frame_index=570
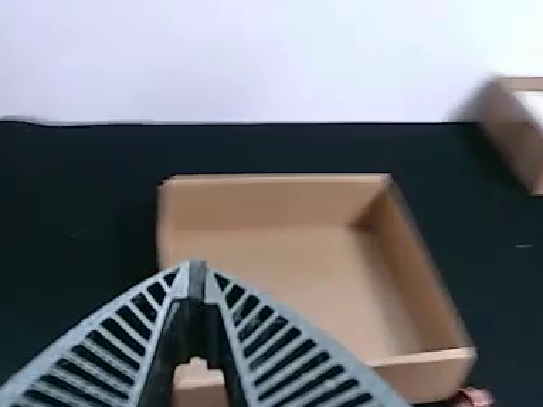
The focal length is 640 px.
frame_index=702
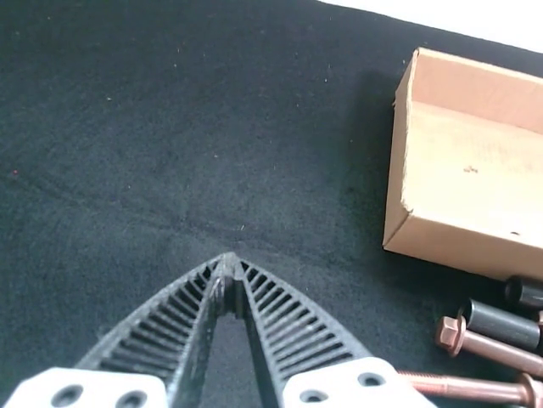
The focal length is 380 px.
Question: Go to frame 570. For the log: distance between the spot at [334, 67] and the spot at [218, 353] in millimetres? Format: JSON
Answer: {"answer_mm": 407}

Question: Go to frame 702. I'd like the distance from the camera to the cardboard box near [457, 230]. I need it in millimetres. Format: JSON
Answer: {"answer_mm": 194}

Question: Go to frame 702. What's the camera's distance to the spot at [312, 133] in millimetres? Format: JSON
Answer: {"answer_mm": 289}

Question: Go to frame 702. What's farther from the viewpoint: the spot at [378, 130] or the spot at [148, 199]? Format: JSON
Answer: {"answer": "spot at [378, 130]"}

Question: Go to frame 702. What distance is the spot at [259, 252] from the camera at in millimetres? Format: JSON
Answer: {"answer_mm": 223}

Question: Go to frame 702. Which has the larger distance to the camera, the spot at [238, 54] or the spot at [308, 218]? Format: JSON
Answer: {"answer": "spot at [238, 54]"}

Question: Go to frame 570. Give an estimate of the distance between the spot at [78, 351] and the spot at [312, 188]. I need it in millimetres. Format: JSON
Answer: {"answer_mm": 332}

